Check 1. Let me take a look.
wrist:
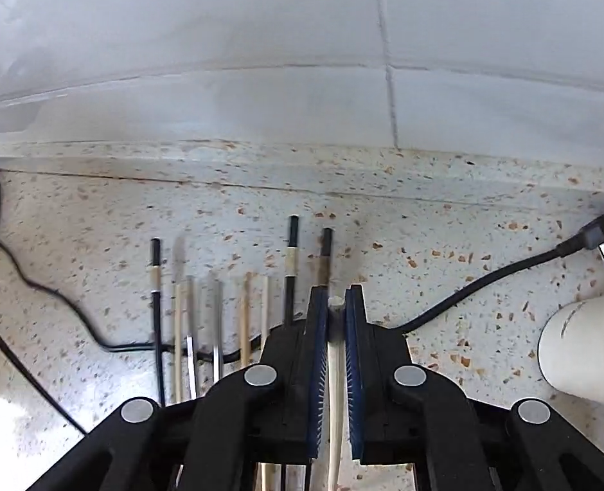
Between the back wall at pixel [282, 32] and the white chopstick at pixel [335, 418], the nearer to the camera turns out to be the back wall.
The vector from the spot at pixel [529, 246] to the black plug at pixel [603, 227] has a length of 6 centimeters.
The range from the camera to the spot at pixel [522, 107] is 16 centimeters.
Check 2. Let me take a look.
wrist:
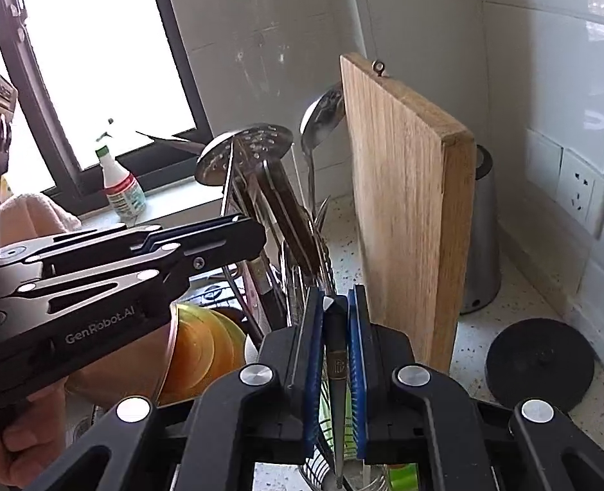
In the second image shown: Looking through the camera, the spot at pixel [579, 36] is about 31 centimeters away.
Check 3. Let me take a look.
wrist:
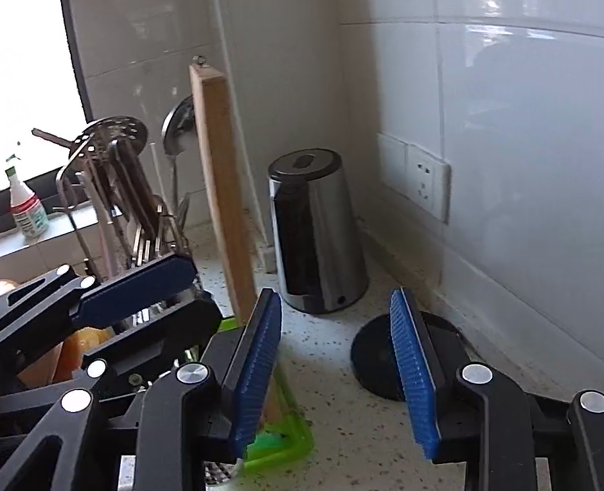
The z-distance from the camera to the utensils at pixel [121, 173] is 34 centimeters.
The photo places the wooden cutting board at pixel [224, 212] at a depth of 26 centimeters.
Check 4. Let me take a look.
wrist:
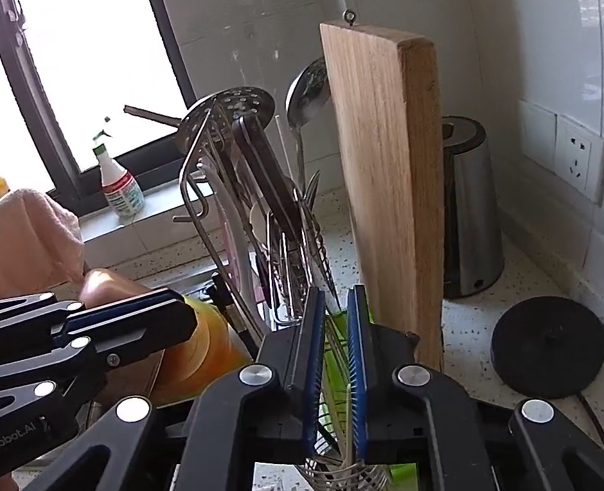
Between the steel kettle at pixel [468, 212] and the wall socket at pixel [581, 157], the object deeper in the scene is the steel kettle.
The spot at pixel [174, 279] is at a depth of 82 centimeters.
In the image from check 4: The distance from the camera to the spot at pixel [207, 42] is 63 centimeters.
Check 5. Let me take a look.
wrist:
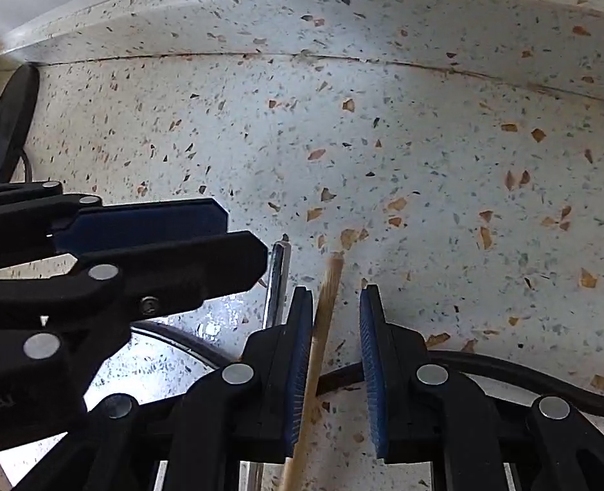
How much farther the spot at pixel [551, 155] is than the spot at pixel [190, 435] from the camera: 4 centimeters.
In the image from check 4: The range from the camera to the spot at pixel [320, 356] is 9 centimeters.
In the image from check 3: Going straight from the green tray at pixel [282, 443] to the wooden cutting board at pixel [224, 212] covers 31 centimeters.
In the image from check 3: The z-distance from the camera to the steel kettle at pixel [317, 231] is 58 centimeters.
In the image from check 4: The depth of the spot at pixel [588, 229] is 42 centimeters.
